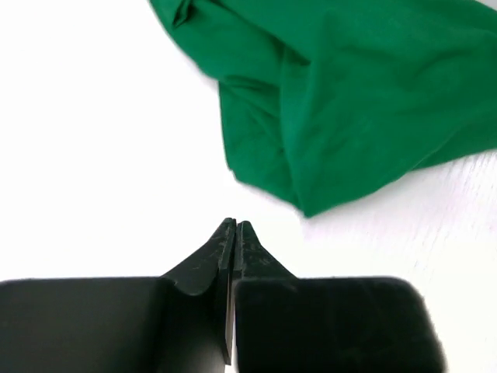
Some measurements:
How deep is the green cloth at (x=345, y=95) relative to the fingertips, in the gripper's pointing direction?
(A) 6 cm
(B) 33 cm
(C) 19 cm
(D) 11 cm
D
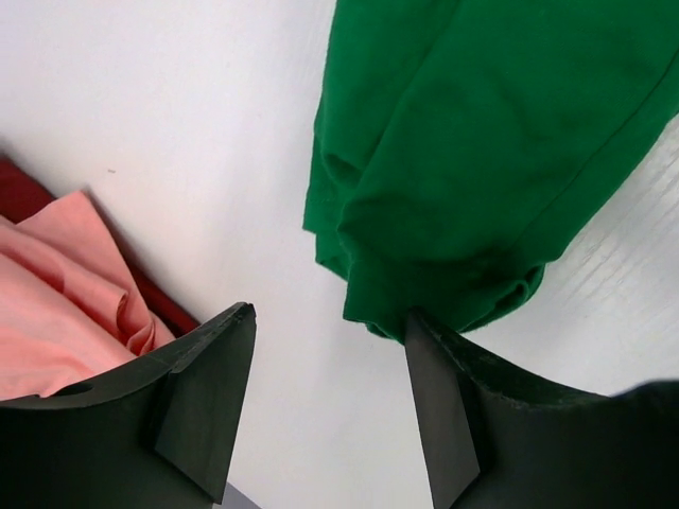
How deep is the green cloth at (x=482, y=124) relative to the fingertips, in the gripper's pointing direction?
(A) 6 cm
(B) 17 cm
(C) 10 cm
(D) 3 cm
D
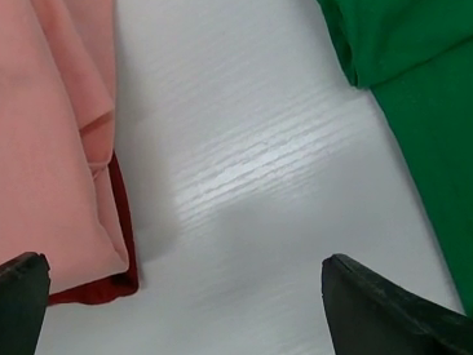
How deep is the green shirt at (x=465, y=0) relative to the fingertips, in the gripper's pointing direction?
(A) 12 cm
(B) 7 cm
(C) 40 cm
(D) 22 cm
A
